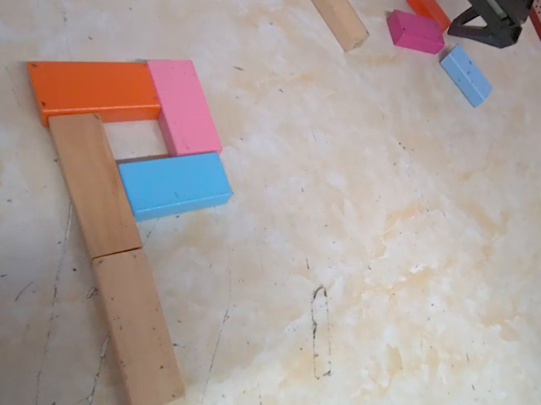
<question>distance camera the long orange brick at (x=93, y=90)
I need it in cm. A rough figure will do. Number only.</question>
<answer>25</answer>
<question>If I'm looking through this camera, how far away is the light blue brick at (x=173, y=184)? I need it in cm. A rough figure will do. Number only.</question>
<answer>25</answer>
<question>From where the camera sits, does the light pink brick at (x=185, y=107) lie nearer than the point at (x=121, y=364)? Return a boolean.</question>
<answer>false</answer>
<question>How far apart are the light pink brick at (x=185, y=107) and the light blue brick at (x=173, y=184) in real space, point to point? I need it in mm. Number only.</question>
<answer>51</answer>
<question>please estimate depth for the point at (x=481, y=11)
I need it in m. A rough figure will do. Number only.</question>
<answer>0.35</answer>
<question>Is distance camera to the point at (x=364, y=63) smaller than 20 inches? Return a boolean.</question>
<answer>true</answer>
